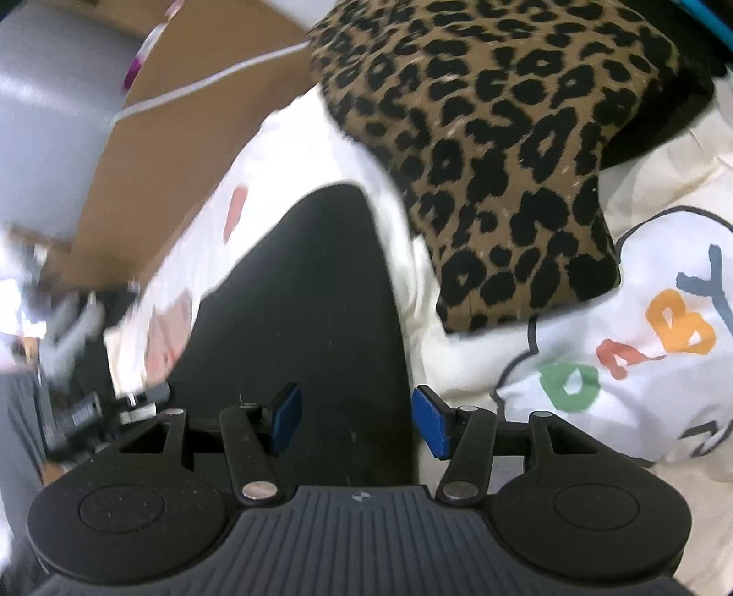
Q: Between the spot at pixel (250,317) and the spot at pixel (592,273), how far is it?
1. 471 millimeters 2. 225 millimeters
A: 2
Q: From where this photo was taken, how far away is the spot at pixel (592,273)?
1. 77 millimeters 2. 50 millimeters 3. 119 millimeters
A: 3
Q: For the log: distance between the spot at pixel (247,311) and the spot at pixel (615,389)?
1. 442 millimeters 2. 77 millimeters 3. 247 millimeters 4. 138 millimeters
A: 3
